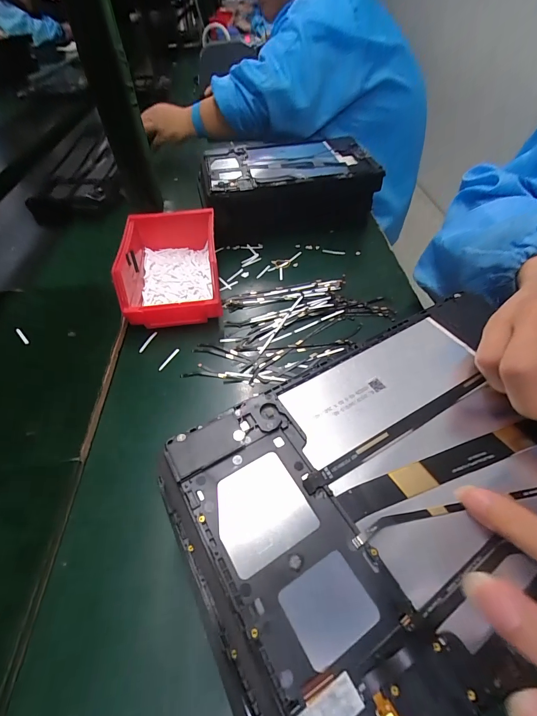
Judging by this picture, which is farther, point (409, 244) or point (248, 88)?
point (409, 244)

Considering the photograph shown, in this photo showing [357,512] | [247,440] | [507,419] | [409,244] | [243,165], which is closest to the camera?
[357,512]

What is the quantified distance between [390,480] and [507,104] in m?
1.127

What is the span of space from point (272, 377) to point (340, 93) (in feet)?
2.006

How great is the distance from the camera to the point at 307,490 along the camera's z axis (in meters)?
0.156

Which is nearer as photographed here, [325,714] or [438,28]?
[325,714]

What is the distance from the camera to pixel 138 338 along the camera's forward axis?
0.364m

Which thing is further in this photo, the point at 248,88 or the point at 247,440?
the point at 248,88

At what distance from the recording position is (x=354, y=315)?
1.276ft

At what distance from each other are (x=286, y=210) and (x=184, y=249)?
0.153 metres

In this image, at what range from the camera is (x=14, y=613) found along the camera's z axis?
207mm

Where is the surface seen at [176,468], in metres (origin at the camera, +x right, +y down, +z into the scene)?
(-0.045, 0.054, 0.160)

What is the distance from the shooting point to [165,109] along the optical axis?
641mm

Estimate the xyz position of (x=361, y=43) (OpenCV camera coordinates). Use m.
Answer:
(0.165, -0.556, 0.576)

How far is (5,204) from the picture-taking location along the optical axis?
1.904 ft

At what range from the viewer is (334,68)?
58.6 cm

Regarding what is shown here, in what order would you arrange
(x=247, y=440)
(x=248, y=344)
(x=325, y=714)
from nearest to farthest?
(x=325, y=714) → (x=247, y=440) → (x=248, y=344)

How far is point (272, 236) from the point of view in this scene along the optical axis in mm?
478

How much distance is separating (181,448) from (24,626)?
165 millimetres

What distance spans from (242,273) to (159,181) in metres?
0.316

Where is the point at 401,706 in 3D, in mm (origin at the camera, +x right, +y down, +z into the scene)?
(45, 118, 111)

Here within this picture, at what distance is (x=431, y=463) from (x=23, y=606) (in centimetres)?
26.4

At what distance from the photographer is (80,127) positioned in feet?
2.940
